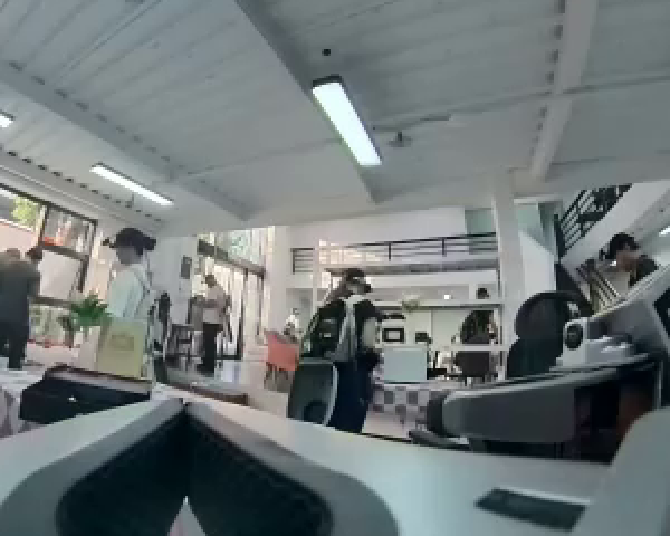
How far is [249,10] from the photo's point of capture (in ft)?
5.210

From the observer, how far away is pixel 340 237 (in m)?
4.874

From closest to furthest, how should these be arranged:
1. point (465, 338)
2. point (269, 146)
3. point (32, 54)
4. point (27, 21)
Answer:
point (27, 21) < point (32, 54) < point (269, 146) < point (465, 338)

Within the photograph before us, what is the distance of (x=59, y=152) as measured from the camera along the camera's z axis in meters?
3.043

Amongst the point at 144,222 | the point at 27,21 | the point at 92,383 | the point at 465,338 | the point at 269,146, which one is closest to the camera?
the point at 92,383

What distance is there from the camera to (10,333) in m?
2.143

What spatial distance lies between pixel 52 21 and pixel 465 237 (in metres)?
5.046

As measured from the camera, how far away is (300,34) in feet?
6.629

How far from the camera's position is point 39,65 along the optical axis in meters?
1.709

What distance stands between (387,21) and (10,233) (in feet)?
16.135

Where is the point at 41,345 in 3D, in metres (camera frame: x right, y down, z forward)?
(-3.609, 1.164, 3.189)

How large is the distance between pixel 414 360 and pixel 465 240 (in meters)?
2.714

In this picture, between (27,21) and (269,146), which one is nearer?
(27,21)

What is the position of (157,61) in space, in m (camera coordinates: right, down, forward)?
(-1.231, -1.596, 2.014)

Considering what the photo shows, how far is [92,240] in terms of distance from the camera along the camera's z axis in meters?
4.106

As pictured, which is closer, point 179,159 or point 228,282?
point 179,159

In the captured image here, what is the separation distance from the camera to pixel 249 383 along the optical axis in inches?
184.85

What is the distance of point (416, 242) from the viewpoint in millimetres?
4762

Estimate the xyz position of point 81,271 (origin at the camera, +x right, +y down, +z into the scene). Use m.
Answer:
(-3.675, 0.147, 4.033)

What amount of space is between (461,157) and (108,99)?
3657 millimetres

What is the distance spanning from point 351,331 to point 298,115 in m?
1.950

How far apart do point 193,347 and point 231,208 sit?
2090 mm

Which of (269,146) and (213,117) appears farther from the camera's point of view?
(269,146)
